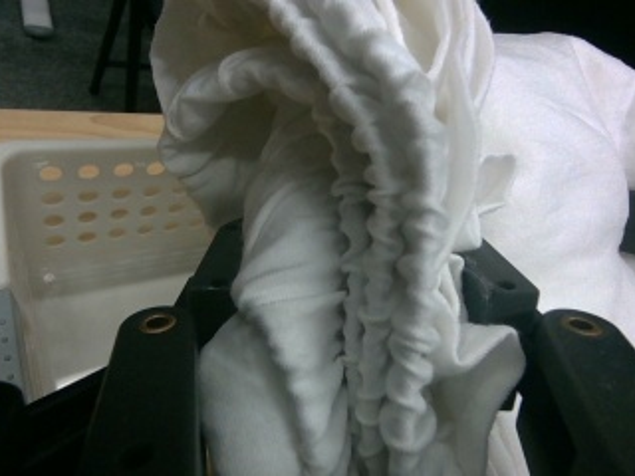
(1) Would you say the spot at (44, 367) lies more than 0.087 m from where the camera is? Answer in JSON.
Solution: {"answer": true}
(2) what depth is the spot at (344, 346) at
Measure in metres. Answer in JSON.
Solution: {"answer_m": 0.073}
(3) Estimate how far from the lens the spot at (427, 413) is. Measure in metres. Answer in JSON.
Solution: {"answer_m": 0.068}
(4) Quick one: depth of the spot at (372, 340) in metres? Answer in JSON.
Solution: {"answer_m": 0.069}
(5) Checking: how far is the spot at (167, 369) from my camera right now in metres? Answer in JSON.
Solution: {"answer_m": 0.060}
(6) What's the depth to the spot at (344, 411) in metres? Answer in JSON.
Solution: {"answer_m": 0.071}
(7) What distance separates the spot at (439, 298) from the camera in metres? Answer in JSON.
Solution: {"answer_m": 0.066}
